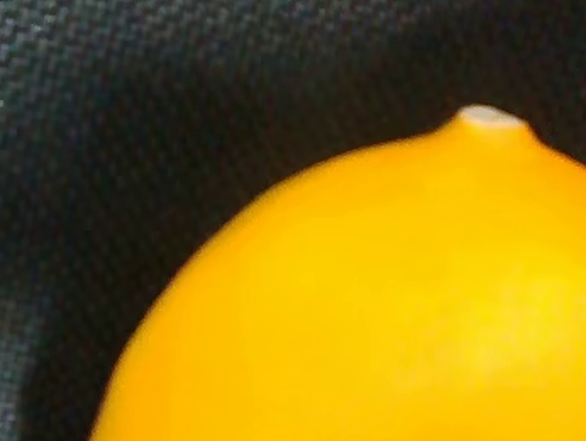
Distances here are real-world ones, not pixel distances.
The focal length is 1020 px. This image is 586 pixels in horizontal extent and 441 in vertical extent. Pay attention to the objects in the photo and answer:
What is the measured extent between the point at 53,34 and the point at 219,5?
19 millimetres

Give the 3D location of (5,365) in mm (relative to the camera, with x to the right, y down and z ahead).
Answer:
(-35, 18, 127)

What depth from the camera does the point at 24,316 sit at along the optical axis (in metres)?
0.12

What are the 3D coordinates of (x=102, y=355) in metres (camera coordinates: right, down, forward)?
(-0.023, 0.017, 0.126)

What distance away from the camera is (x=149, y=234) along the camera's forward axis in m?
0.12

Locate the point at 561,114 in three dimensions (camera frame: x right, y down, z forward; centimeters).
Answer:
(3.1, -1.2, 11.8)

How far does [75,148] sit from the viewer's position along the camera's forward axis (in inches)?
4.72

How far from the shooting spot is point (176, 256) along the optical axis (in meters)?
0.12

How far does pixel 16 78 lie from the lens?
11.8cm

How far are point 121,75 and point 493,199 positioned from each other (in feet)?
0.17

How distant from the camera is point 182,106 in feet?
0.39

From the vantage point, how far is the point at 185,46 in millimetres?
117

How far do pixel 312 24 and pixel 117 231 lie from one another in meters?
0.03

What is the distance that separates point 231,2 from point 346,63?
1.5 centimetres

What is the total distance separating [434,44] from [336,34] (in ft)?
0.04

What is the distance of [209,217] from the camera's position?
0.399 feet

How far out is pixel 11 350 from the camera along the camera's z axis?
12.6cm

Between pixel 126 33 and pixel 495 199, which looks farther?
pixel 126 33

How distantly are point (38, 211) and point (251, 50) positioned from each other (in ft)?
0.10

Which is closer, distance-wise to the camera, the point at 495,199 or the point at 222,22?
the point at 495,199
